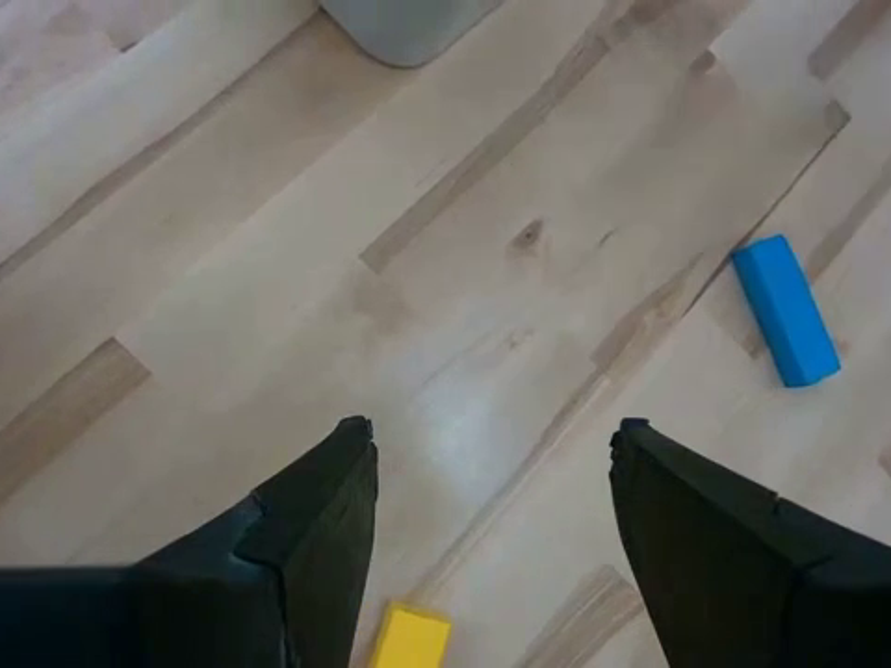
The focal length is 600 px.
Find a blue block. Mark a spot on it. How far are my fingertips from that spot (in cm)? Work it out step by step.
Where the fingertips would meet: pixel (497, 444), depth: about 11.0 cm
Blue block: pixel (767, 268), depth: about 29.8 cm
Forward = object depth - fingertip depth = 29.8 - 11.0 = 18.8 cm
Right of the fingertips: about 15.2 cm
Down from the fingertips: about -5.5 cm
Distance = sqrt(forward^2 + right^2 + down^2) = sqrt(18.8^2 + 15.2^2 + (-5.5)^2) = 24.8 cm
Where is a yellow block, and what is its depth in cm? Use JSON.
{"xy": [413, 637], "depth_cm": 23.8}
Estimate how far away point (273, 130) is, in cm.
26.6
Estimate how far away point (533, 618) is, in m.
0.27
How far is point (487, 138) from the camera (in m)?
0.29
